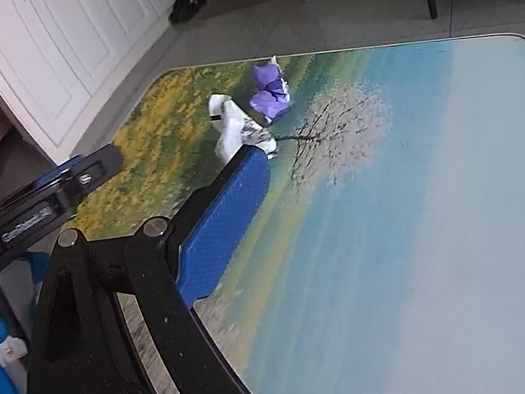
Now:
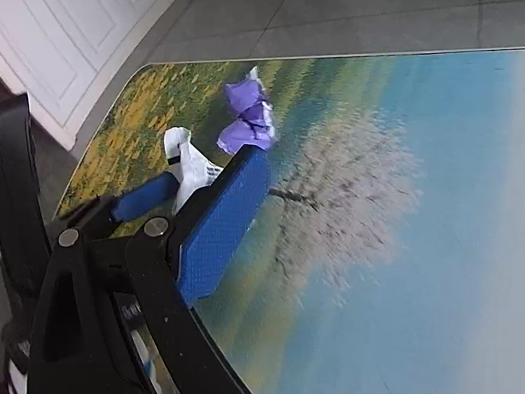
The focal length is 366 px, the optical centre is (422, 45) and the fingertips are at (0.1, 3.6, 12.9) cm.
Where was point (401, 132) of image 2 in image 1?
[378, 92]
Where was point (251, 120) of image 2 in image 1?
[273, 89]
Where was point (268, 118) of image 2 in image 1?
[285, 89]
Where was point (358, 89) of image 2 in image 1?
[348, 70]
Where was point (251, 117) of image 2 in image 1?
[273, 88]
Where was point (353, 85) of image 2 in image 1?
[345, 68]
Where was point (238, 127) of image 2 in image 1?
[263, 95]
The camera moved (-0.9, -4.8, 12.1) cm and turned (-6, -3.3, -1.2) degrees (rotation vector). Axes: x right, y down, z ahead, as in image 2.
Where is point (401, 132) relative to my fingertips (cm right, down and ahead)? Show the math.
Match in image 1: (378, 92)
Lens distortion: small
Corrected for the turn = (378, 92) rotated by (6, 3.3, 1.2) degrees = (399, 53)
Shift in y = 53 - 132 = -79 px
Pixels from centre = 53 - 45 = 8 px
Depth = (focal length * move down - pixels from centre * move ahead) / shift = (366 * (-4.8) - 8 * 12.1) / (-79) = (-1756.8 - 96.8) / (-79) = -1853.6 / (-79) = 23.5 cm
Right of the camera = (x - centre x) * depth / focal length = (401 - 422) * 23.5 / 366 = -1.3 cm
Down from the camera = (y - centre y) * depth / focal length = (132 - 45) * 23.5 / 366 = 5.6 cm
Offset = (right, down, depth) - fingertips = (-1.3, 5.6, 23.5) - (0.1, 3.6, 12.9) = (-1.4, 2.0, 10.6) cm
Between the fingers? no
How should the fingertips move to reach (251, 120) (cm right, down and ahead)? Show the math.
Match in image 1: (273, 89)
Lens distortion: large, but it mostly cancels out here
Corrected for the turn = (273, 89) rotated by (6, 3.3, 1.2) degrees = (297, 47)
Shift in y = 47 - 120 = -73 px
Pixels from centre = 47 - 45 = 2 px
Depth = (focal length * move down - pixels from centre * move ahead) / shift = (366 * (-4.8) - 2 * 12.1) / (-73) = (-1756.8 - 24.2) / (-73) = -1781 / (-73) = 24.4 cm
Right of the camera: about -12.6 cm
Down from the camera: about 5.5 cm
Offset = (right, down, depth) - fingertips = (-12.6, 5.5, 24.4) - (0.1, 3.6, 12.9) = (-12.7, 1.9, 11.5) cm
Between the fingers? no
